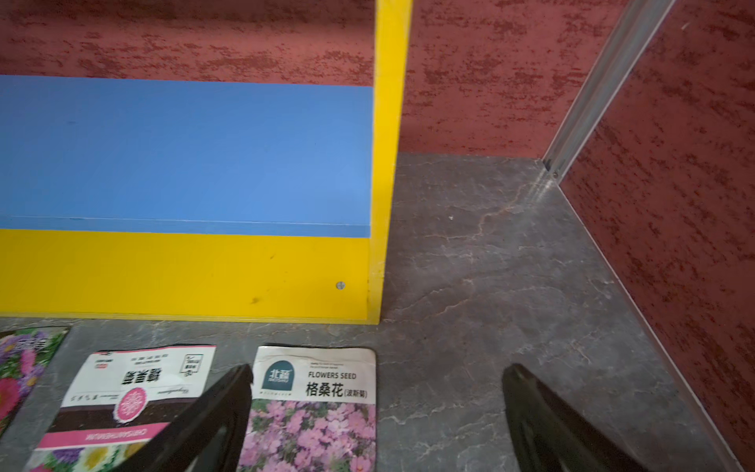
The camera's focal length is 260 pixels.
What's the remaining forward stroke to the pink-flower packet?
Approximately 7.3 cm

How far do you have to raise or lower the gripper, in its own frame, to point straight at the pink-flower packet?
Down 13.6 cm

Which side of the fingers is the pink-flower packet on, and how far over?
Left 5.1 cm

